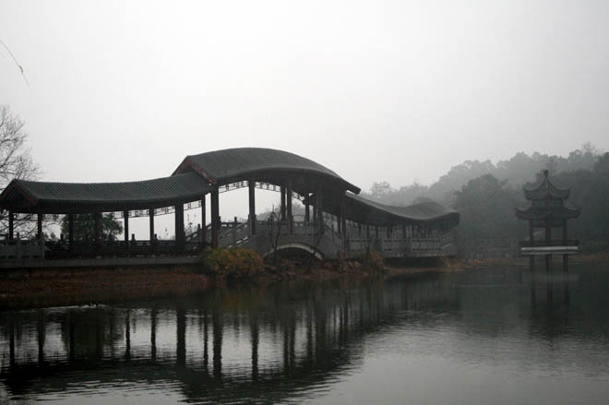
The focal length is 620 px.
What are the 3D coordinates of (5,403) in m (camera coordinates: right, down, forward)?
(-4.96, 3.35, 10.27)

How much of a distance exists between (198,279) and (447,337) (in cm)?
2057

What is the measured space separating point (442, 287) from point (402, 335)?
61.0 ft

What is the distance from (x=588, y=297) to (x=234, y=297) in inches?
612

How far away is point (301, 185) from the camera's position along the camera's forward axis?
46.8 meters

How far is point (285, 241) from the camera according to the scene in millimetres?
42094

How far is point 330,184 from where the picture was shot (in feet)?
159

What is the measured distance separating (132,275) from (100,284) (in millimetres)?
2014

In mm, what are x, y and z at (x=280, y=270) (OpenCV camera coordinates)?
(-1536, 4456, 40312)

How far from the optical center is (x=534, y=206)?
181 ft

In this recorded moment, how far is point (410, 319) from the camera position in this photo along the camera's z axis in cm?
2039

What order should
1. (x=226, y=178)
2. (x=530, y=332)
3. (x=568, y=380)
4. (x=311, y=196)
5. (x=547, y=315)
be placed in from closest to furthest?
(x=568, y=380) → (x=530, y=332) → (x=547, y=315) → (x=226, y=178) → (x=311, y=196)

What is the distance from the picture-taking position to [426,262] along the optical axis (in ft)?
202

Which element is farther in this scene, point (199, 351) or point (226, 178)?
point (226, 178)

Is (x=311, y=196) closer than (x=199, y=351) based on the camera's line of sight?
No

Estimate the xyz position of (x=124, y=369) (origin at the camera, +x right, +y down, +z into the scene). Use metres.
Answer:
(-3.79, 3.51, 12.99)

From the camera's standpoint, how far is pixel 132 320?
65.6 feet

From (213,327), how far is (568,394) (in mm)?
10616

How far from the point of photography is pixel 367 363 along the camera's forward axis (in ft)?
44.2

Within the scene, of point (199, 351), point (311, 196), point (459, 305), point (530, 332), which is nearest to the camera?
point (199, 351)

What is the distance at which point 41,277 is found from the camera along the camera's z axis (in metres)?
29.7

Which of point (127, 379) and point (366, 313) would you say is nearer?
point (127, 379)

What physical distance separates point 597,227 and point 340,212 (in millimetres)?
42647
